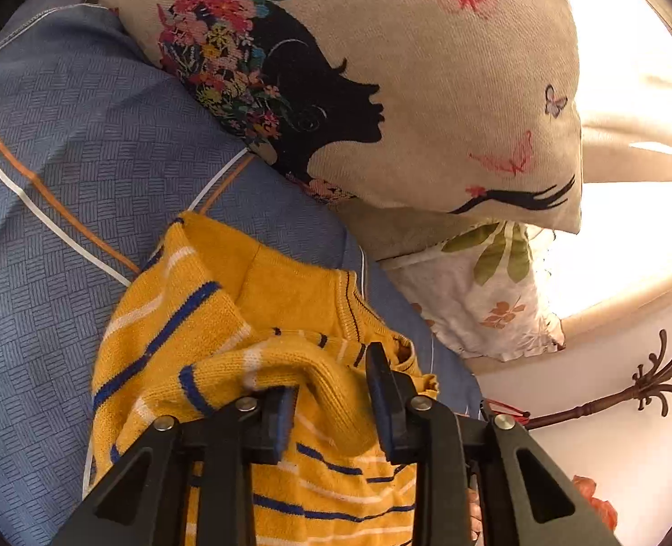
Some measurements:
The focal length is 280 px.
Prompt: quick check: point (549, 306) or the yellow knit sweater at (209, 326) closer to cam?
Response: The yellow knit sweater at (209, 326)

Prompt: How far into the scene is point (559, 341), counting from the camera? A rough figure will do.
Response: Approx. 0.46 m

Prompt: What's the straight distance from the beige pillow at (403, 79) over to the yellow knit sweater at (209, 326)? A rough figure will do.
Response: Approx. 0.14 m

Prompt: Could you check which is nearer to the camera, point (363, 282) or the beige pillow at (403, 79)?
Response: The beige pillow at (403, 79)

